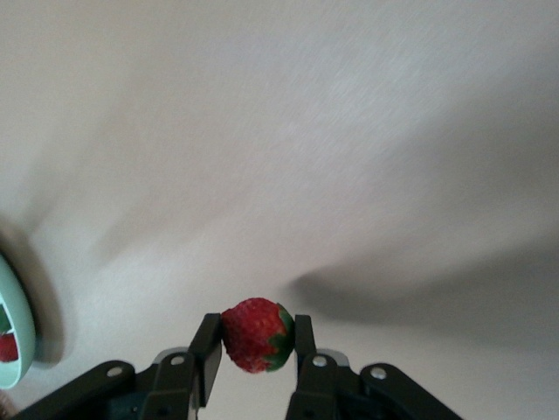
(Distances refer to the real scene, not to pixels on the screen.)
The segment joining the spot at pixel 217,34 and the spot at pixel 412,20 has a length of ten centimetres.
The segment joining the spot at pixel 254,72 and the spot at pixel 151,217 has a length of thirteen centimetres.
The segment joining the spot at pixel 489,209 and the spot at pixel 254,321 has a length of eleven centimetres.
The camera is separated from the spot at pixel 489,209 by fourteen centimetres.
The depth of the spot at pixel 254,321 is fourteen centimetres.
In this image, the depth of the spot at pixel 151,217 is roughly twenty-four centimetres.
The z-distance from the camera to the spot at pixel 496,147 is thirteen centimetres.
The estimated depth of the spot at pixel 217,34 from the camera is eighteen centimetres.
